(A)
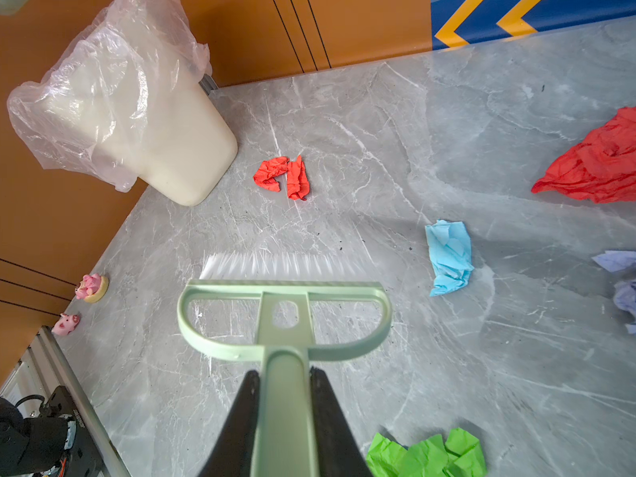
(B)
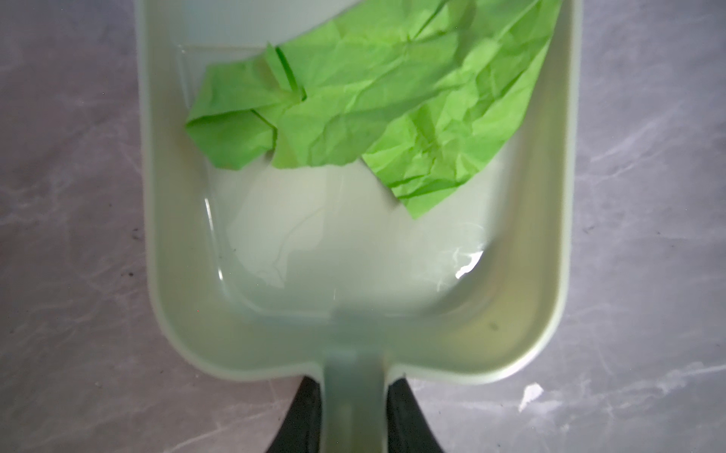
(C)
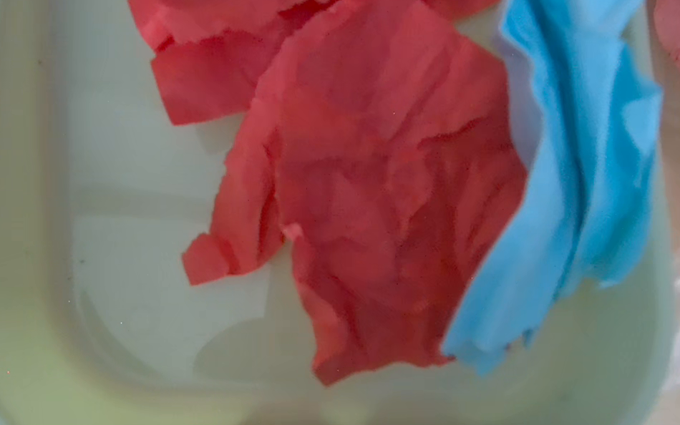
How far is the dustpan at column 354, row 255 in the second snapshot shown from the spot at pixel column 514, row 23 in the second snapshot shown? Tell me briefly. Roughly 85mm in a straight line.
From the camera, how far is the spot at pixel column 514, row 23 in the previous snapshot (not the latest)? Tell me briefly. 76mm.
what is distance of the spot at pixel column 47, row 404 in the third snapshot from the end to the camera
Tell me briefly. Somewhere near 419mm.
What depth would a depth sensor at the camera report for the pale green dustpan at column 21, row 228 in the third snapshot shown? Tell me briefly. Depth: 95mm.
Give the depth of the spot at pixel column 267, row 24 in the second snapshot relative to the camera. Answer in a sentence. I'd estimate 83mm.
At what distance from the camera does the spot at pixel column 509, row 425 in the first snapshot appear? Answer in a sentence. I'd say 233mm.
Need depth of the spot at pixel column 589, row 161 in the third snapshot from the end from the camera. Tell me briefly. Somewhere near 265mm.
